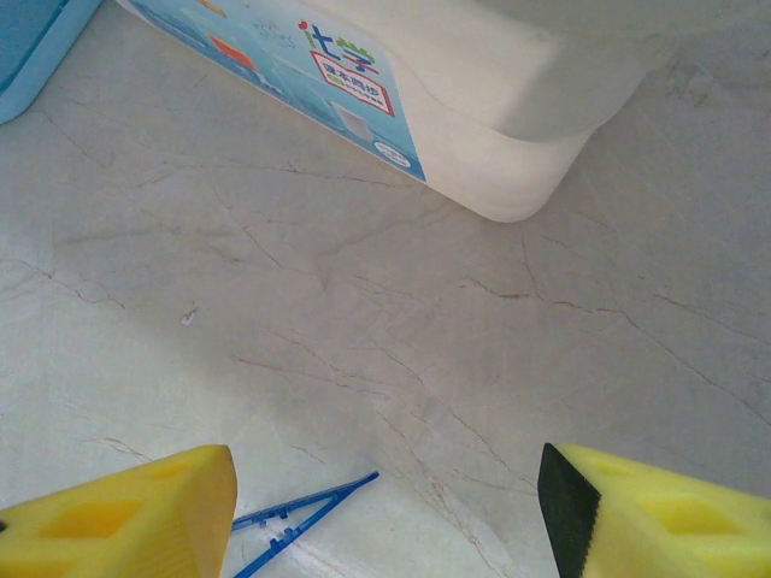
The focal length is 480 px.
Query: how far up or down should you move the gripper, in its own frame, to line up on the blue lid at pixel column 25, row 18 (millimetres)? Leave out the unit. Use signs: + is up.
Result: +95
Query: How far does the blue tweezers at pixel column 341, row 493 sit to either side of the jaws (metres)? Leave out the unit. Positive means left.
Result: +0.019
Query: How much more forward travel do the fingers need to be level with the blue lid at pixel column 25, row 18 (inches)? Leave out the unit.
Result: 10.3
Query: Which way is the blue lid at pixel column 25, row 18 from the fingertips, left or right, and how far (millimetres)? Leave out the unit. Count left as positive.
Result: +218
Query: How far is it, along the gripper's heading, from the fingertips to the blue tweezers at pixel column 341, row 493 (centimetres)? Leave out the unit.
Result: 8.0
